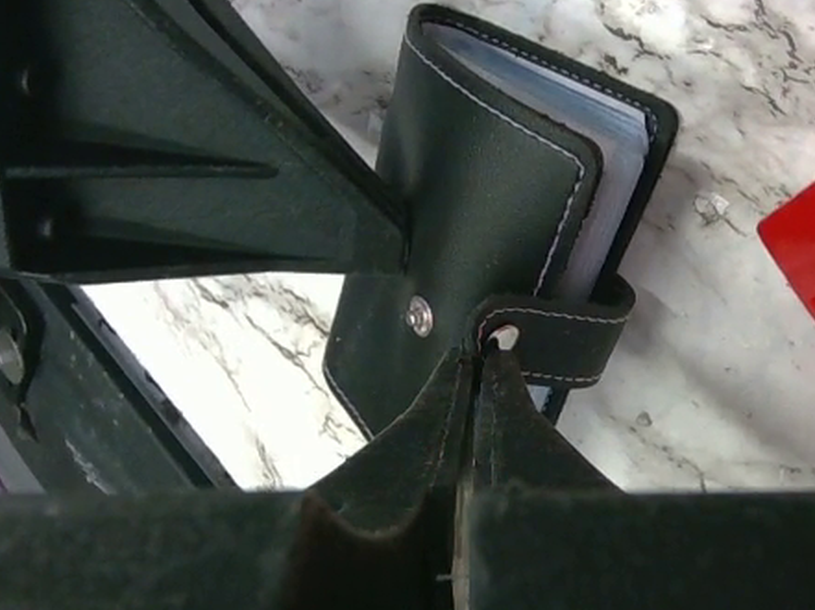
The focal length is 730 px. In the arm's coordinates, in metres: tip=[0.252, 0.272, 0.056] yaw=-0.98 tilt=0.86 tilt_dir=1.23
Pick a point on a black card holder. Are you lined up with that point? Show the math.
Black card holder: pixel (498, 182)
Spot straight below the gripper: (587, 316)
Error right in the picture ≈ -0.002 m
Error up in the picture ≈ 0.036 m
Picture right, in the arm's axes = (cos(yaw), sin(yaw)) = (cos(-0.98), sin(-0.98)) = (0.557, -0.830)
Picture up, in the arm's axes = (-sin(yaw), cos(yaw)) = (0.830, 0.557)
Move = error right × picture right + error up × picture up = -0.002 × (0.557, -0.830) + 0.036 × (0.830, 0.557) = (0.029, 0.022) m
Goal = tip + move = (0.252, 0.272) + (0.029, 0.022) = (0.281, 0.294) m
Distance to move = √(0.029² + 0.022²) = 0.036 m
Lined up (within 0.02 m)? 0.036 ≥ 0.02, so no
